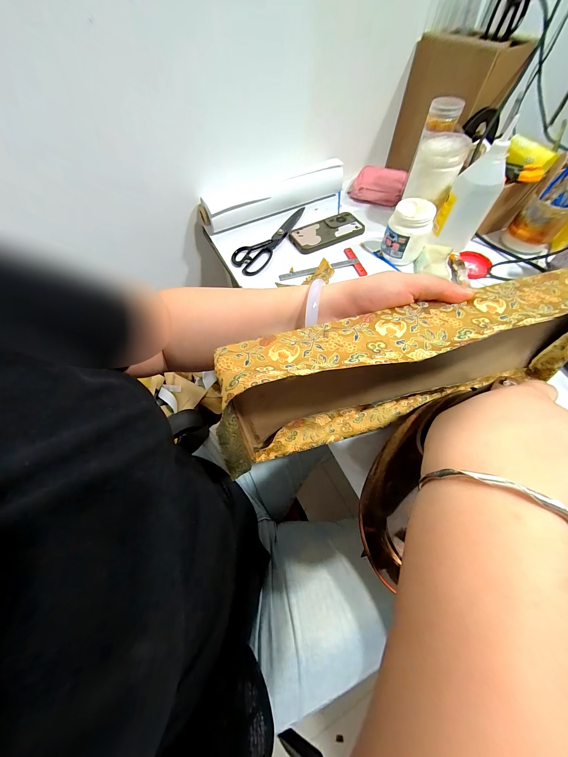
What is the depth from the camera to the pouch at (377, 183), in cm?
63.3
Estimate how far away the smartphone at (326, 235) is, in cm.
56.2
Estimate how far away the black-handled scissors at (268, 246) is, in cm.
56.5
